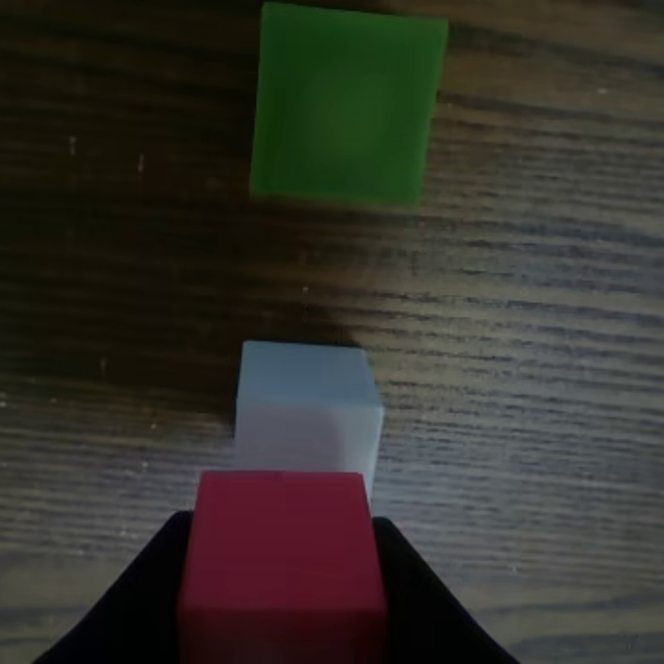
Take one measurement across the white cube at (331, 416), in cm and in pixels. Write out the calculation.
True size: about 2.6 cm
Edges: (236, 405), (383, 423)
Apparent size = sqrt((383 - 236)^2 + (423 - 405)^2) = 148 px
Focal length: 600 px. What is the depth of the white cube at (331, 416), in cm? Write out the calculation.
Depth = focal length * true size / apparent size = 600 * 2.6 / 148 = 10.5 cm
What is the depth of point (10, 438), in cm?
13.4
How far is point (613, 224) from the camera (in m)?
0.12
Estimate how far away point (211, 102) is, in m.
0.11
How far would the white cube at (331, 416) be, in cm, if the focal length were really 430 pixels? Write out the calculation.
Depth = focal length * true size / apparent size = 430 * 2.6 / 148 = 7.6 cm
